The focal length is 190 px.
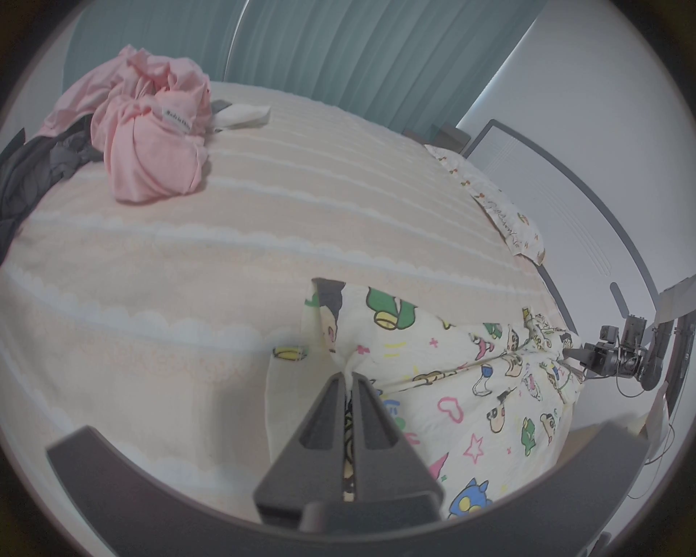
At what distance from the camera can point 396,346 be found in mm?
117

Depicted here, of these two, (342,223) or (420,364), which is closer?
(420,364)

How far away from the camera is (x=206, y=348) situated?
86 mm

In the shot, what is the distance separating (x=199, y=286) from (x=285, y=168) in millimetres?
187

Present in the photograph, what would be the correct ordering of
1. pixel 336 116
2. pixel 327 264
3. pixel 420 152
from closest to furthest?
pixel 327 264 < pixel 336 116 < pixel 420 152

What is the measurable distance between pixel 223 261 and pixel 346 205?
0.150m

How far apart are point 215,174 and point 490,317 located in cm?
38.2

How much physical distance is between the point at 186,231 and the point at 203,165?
4.40 inches

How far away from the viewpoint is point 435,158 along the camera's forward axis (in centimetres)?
78.4

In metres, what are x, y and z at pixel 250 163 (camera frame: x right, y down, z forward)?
(-0.119, -0.142, 0.195)

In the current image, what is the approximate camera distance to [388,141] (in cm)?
60.4

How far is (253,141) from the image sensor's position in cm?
23.2

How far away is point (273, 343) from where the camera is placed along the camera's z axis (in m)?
0.104

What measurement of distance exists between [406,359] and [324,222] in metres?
0.142

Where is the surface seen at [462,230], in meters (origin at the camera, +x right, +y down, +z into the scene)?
(0.244, -0.102, 0.351)

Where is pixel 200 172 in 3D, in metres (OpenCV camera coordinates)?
(-0.136, -0.099, 0.133)

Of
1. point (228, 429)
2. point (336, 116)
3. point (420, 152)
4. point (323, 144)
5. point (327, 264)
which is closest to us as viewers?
point (228, 429)

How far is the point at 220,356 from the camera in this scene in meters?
0.088

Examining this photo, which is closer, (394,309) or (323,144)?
(394,309)

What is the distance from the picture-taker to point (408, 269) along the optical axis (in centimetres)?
19.1

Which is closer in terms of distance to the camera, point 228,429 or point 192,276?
point 228,429

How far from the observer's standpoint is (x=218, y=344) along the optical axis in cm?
9.1

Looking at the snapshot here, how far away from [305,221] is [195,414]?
6.53 inches
